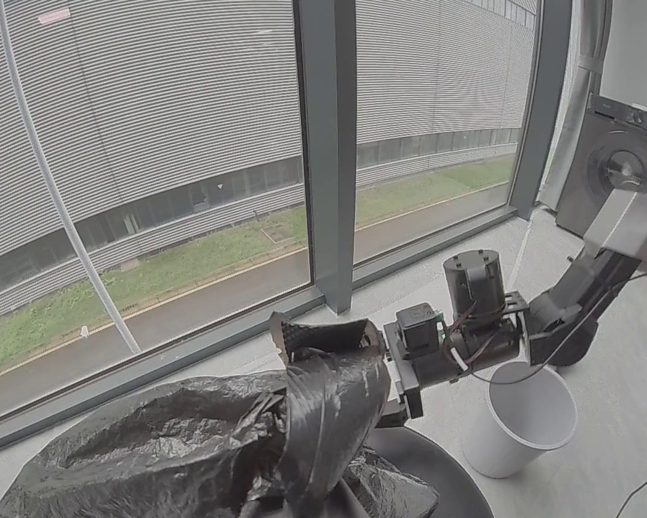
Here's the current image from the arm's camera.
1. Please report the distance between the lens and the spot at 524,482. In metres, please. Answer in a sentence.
The spot at 524,482 lies at roughly 0.579 meters from the camera.
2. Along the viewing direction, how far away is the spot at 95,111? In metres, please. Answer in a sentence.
The spot at 95,111 is at a depth of 0.526 meters.
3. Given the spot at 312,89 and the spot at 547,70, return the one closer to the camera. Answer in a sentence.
Checking the spot at 312,89 against the spot at 547,70, the one with less depth is the spot at 312,89.
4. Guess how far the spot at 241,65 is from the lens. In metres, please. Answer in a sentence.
The depth of the spot at 241,65 is 0.663 meters.
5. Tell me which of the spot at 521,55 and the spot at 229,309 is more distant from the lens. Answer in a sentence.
When the spot at 521,55 and the spot at 229,309 are compared by camera distance, the farther is the spot at 521,55.
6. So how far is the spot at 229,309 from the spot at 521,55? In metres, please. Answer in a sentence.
The straight-line distance between the spot at 229,309 and the spot at 521,55 is 1.699 meters.
